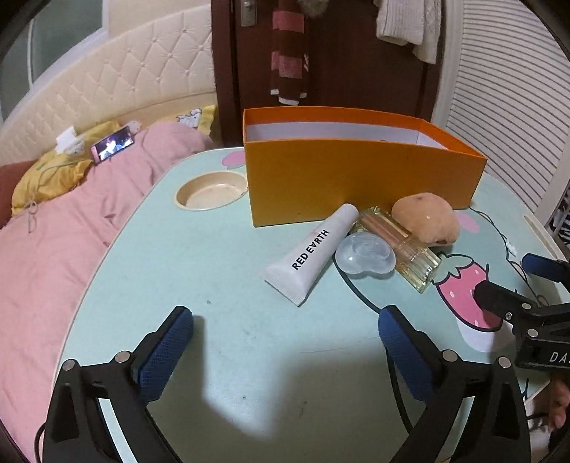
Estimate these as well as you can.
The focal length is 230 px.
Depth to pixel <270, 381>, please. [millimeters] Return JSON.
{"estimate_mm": 87}
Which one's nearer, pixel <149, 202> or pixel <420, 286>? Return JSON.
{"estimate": "pixel <420, 286>"}
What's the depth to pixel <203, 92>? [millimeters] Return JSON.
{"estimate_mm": 612}
